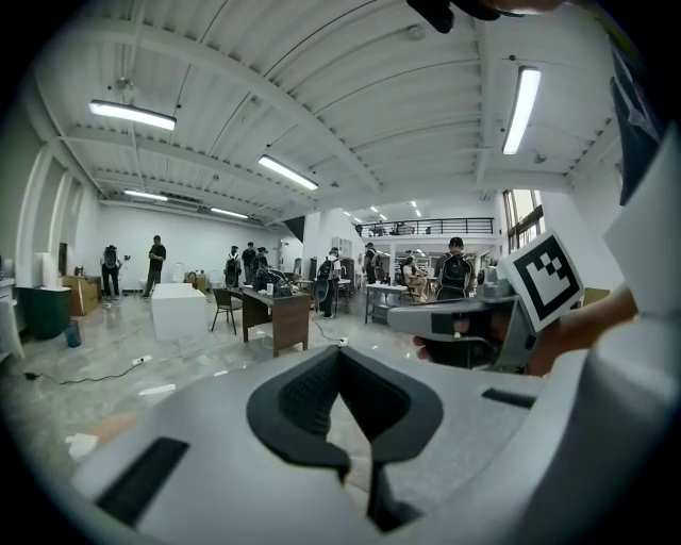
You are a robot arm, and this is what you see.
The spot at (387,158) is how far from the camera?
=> 229.9 centimeters
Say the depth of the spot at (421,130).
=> 156.7 centimeters
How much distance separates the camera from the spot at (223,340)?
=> 183.8 centimeters
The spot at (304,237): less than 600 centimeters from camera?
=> yes
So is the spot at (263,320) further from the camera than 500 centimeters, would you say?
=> no
